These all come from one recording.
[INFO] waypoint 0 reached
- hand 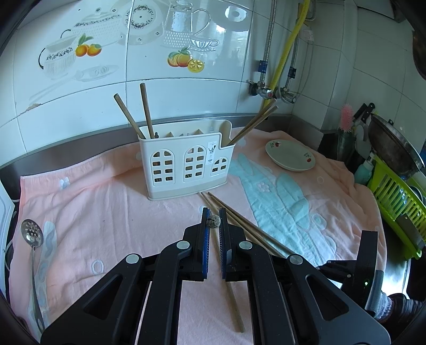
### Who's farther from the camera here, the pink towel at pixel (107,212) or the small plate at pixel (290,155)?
small plate

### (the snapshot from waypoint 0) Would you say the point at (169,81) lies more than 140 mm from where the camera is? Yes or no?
Yes

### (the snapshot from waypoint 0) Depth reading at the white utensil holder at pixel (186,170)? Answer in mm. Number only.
312

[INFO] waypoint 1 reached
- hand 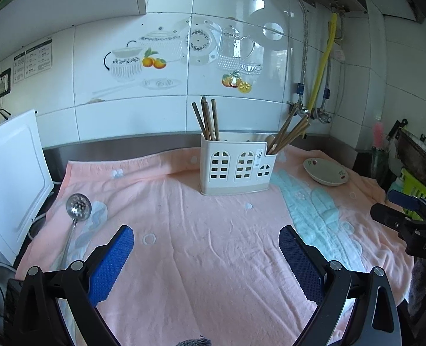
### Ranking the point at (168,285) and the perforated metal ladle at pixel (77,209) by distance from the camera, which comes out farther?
perforated metal ladle at pixel (77,209)

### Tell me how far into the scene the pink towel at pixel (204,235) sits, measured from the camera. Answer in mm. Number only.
330

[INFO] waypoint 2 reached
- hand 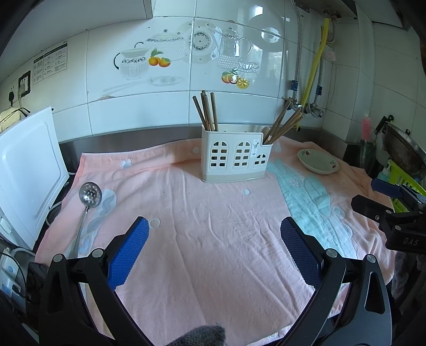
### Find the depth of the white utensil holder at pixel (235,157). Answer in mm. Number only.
413

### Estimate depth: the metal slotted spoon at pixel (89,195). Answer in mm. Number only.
306

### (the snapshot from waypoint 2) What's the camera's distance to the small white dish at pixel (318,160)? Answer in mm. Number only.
577

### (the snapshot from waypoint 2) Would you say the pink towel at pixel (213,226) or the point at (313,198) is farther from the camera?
point at (313,198)

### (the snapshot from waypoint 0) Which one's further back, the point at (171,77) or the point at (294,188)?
point at (294,188)

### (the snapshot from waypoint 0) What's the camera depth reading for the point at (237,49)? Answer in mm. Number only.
368

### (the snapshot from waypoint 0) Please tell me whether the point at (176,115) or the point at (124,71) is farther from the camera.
point at (176,115)

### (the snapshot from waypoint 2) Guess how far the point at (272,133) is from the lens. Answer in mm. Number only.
412

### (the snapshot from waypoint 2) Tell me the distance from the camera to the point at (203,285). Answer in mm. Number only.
207

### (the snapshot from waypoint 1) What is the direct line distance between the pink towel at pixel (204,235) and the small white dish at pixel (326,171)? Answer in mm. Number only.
527

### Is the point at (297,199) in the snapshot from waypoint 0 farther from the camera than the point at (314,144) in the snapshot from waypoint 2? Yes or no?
No

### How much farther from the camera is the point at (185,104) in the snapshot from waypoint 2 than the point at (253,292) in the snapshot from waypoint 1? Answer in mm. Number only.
237

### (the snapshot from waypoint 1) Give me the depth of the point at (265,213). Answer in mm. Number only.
402

